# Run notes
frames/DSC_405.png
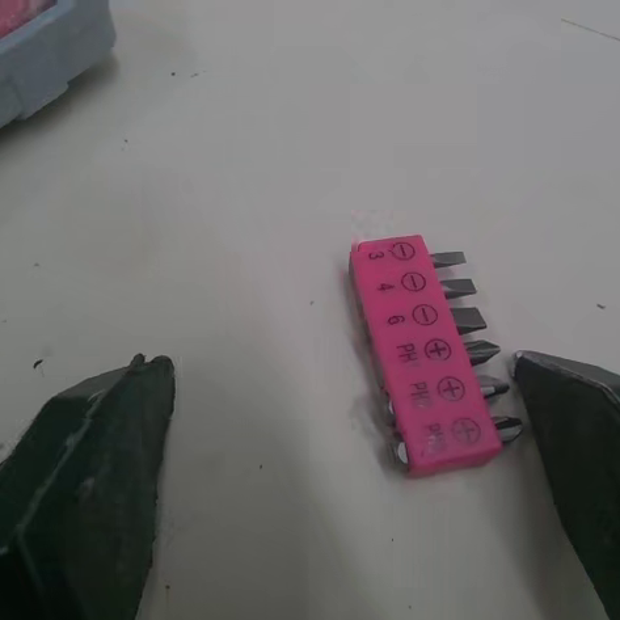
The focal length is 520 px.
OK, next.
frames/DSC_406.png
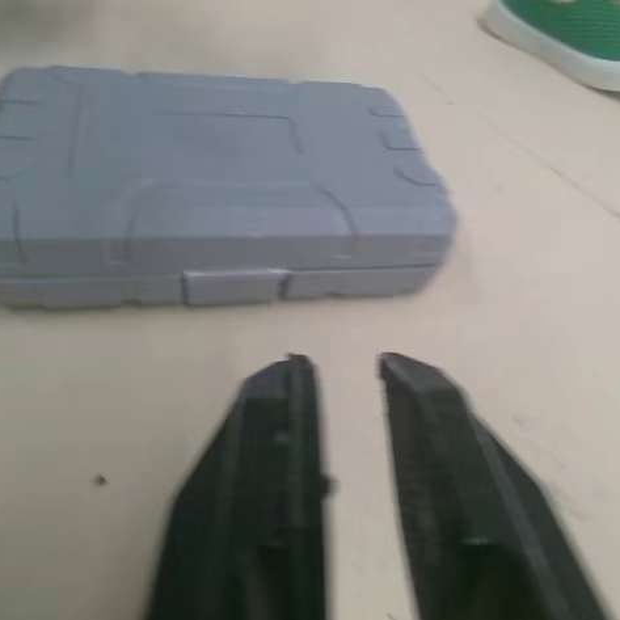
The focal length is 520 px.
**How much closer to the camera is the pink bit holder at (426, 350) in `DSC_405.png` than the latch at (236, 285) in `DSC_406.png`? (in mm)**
95 millimeters

